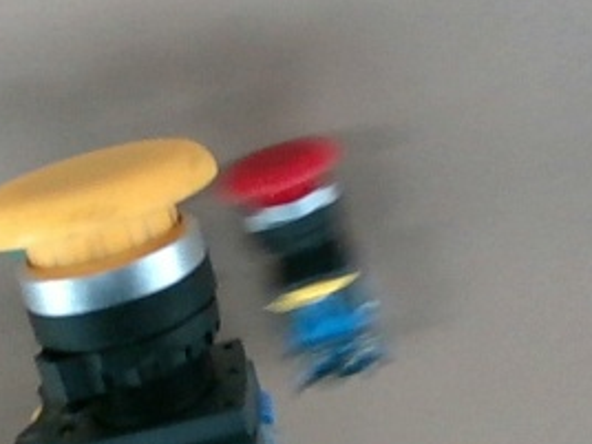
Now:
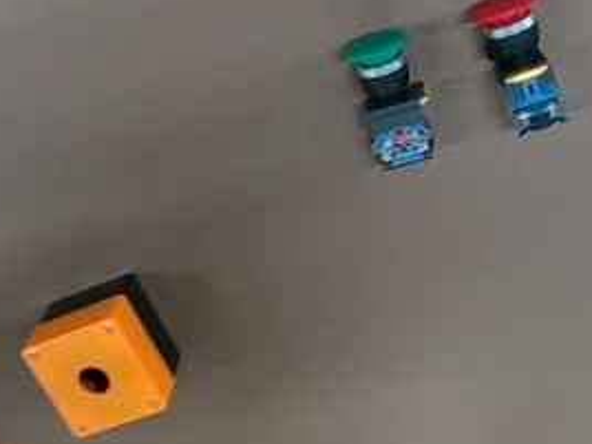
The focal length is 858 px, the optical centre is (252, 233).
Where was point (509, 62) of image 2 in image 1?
[296, 262]
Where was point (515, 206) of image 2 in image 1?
out of view
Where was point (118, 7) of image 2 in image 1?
out of view
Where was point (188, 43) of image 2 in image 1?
out of view
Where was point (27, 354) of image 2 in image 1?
out of view
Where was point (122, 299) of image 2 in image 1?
out of view
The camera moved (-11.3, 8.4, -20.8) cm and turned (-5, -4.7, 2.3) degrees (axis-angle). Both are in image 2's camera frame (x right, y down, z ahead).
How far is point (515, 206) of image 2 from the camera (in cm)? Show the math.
In image 1: out of view, so can't triangulate
Depth by eye ~ 55.7 cm
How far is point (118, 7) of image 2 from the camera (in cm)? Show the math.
In image 1: out of view, so can't triangulate
Depth by eye ~ 52.6 cm
